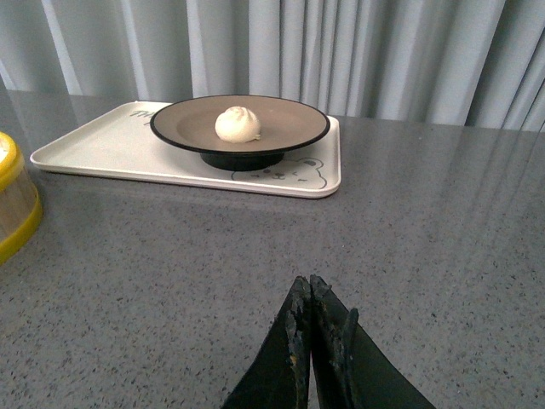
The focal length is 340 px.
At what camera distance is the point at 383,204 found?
1.196 ft

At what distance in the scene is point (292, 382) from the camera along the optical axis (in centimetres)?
6.1

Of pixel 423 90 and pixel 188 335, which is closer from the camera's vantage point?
pixel 188 335

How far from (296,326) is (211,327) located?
0.16 m

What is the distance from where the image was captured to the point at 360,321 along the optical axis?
230 millimetres

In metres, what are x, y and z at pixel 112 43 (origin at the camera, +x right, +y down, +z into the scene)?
(-0.321, -0.330, 0.674)

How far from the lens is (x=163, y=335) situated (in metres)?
0.22

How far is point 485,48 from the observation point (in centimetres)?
53.2

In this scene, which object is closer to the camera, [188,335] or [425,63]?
[188,335]

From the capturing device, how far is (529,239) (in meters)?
0.32

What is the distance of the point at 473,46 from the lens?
538 mm

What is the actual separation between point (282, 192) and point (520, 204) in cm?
26.6

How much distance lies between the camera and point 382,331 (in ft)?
0.73

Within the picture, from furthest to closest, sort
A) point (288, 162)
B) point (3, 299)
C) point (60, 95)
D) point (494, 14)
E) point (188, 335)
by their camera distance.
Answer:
1. point (60, 95)
2. point (494, 14)
3. point (288, 162)
4. point (3, 299)
5. point (188, 335)

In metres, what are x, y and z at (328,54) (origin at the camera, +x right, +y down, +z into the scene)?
(0.094, -0.262, 0.573)

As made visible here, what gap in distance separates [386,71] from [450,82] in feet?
0.37

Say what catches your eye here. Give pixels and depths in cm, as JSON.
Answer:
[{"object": "cream-white tray", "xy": [111, 149], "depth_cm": 46.5}, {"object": "white pleated bun", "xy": [238, 125], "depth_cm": 41.8}, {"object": "black-rimmed beige plate", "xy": [289, 123], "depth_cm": 48.0}]

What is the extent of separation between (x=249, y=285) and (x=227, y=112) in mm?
249
